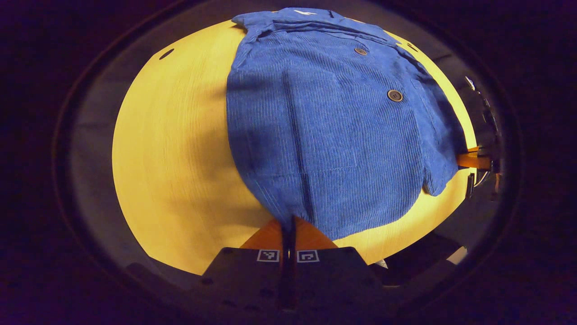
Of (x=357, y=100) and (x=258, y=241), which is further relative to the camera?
(x=357, y=100)

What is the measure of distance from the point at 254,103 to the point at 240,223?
0.151 m

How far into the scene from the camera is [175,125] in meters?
0.141

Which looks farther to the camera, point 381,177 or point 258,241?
point 381,177

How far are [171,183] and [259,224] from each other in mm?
130

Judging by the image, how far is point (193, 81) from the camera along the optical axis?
14.0 centimetres

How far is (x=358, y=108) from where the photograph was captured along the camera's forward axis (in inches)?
5.38

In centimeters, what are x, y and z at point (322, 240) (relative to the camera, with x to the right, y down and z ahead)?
(2.5, 6.3, 9.2)

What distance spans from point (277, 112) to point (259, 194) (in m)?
0.096

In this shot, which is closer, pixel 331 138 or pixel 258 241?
pixel 258 241

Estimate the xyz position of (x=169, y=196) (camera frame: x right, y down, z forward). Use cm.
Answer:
(-16.1, 4.7, 14.2)

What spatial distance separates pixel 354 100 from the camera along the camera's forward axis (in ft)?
0.450

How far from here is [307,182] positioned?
0.136m

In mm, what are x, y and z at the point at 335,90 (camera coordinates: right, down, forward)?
(53, -96, 136)

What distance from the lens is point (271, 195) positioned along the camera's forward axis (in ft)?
0.452

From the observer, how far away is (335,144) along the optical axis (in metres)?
0.137

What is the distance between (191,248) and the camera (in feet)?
0.476

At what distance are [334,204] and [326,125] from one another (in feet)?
0.298

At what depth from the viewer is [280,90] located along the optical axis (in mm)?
140

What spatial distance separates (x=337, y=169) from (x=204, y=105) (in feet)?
0.575

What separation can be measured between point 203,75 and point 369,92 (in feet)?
0.745
